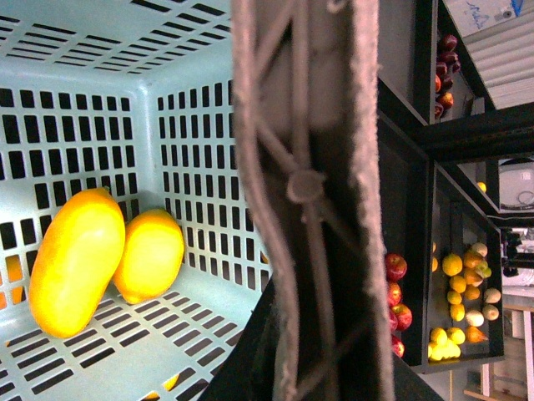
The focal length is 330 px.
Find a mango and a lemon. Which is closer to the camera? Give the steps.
Mango: at (78, 261), depth ≈ 24.7 cm
Lemon: at (151, 255), depth ≈ 29.6 cm
Comparison: 24.7 < 29.6
Answer: mango
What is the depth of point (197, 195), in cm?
30.7
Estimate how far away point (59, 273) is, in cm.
24.4
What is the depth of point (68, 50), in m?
0.232
